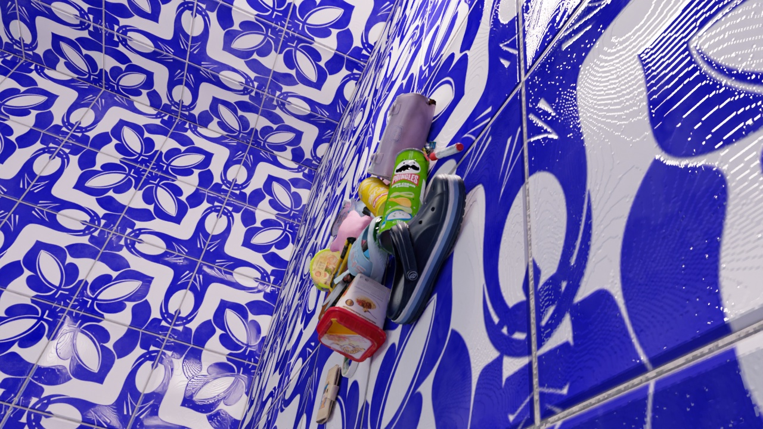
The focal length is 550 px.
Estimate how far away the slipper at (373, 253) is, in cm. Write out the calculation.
Edge pixels: (379, 217), (364, 274)
Real size parallel to the image plane ≈ 11.7 cm
Apparent size = sqrt((379 - 364)^2 + (274 - 217)^2) = 59 px
Distance = focal length * real size / apparent size = 550 * 11.7 / 59 = 109.1 cm
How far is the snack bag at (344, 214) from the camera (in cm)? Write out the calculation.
Edge pixels: (330, 235), (369, 211)
Real size parallel to the image plane ≈ 12.2 cm
Apparent size = sqrt((369 - 330)^2 + (235 - 211)^2) = 46 px
Distance = focal length * real size / apparent size = 550 * 12.2 / 46 = 145.9 cm
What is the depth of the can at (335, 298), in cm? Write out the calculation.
Edge pixels: (349, 272), (319, 320)
Real size parallel to the image plane ≈ 14.0 cm
Apparent size = sqrt((349 - 319)^2 + (320 - 272)^2) = 57 px
Distance = focal length * real size / apparent size = 550 * 14.0 / 57 = 135.1 cm
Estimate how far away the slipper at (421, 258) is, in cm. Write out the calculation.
Edge pixels: (455, 175), (389, 320)
Real size parallel to the image plane ≈ 24.9 cm
Apparent size = sqrt((455 - 389)^2 + (320 - 175)^2) = 159 px
Distance = focal length * real size / apparent size = 550 * 24.9 / 159 = 86.1 cm
